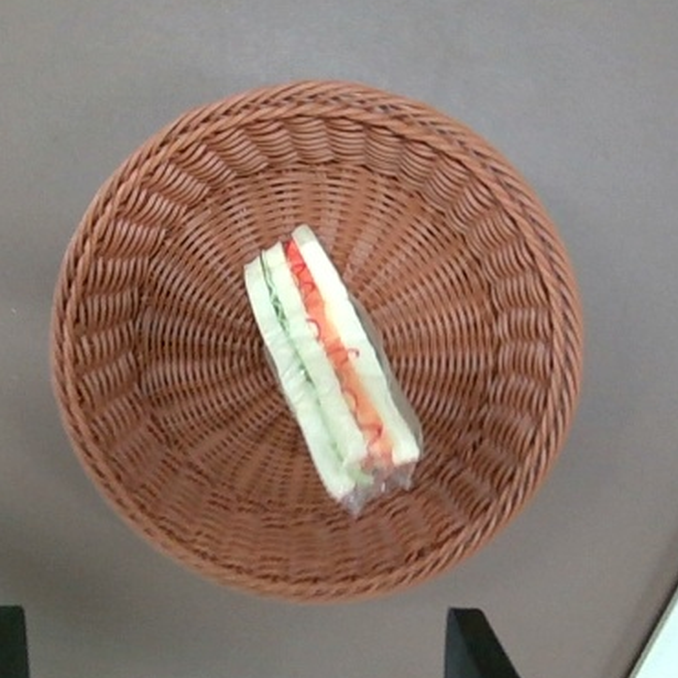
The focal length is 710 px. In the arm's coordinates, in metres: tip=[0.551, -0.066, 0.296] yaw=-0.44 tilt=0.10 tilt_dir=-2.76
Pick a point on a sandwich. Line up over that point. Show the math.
Sandwich: at (332, 369)
Going straight down, the gripper lands at: (294, 403)
Offset right in the image ≈ 0.019 m
Offset up in the image ≈ 0.017 m
Image right, in the arm's axes = (cos(yaw), sin(yaw)) = (cos(-0.44), sin(-0.44)) = (0.905, -0.426)
Image up, in the arm's axes = (-sin(yaw), cos(yaw)) = (0.426, 0.905)
Move = offset right × image right + offset up × image up = 0.019 × (0.905, -0.426) + 0.017 × (0.426, 0.905) = (0.024, 0.007) m
Goal = tip + move = (0.551, -0.066) + (0.024, 0.007) = (0.575, -0.059) m
Distance to move = √(0.024² + 0.007²) = 0.025 m
Lined up before moving (within 0.02 m)? 0.025 ≥ 0.02, so no
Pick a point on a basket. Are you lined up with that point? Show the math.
Basket: at (169, 345)
Going straight down, the gripper lands at: (294, 403)
Offset right in the image ≈ -0.082 m
Offset up in the image ≈ 0.013 m
Image right, in the arm's axes = (cos(yaw), sin(yaw)) = (cos(-0.44), sin(-0.44)) = (0.905, -0.426)
Image up, in the arm's axes = (-sin(yaw), cos(yaw)) = (0.426, 0.905)
Move = offset right × image right + offset up × image up = -0.082 × (0.905, -0.426) + 0.013 × (0.426, 0.905) = (-0.069, 0.047) m
Goal = tip + move = (0.551, -0.066) + (-0.069, 0.047) = (0.482, -0.019) m
Distance to move = √((-0.069)² + 0.047²) = 0.083 m
Lined up (within 0.02 m)? 0.083 ≥ 0.02, so no
